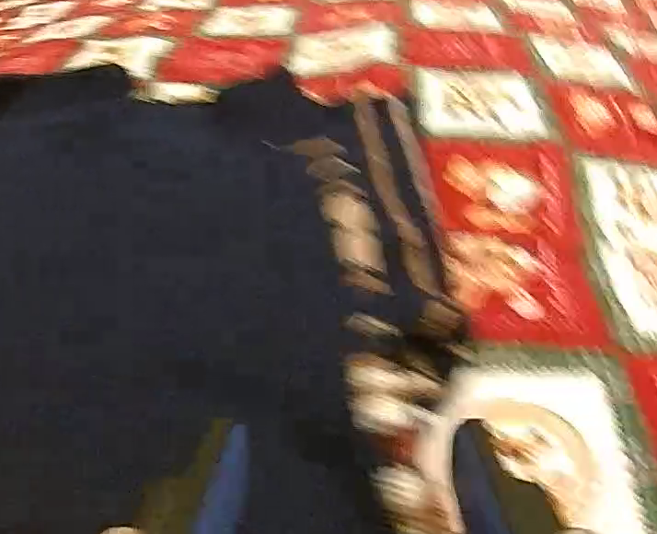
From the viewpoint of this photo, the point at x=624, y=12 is 53 centimeters away.
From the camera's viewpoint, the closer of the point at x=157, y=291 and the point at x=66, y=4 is the point at x=157, y=291.
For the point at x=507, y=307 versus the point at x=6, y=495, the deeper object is the point at x=507, y=307.
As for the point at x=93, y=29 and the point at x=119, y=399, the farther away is the point at x=93, y=29.
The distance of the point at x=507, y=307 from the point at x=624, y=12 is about 51 centimeters.
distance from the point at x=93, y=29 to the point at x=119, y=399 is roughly 44 centimeters
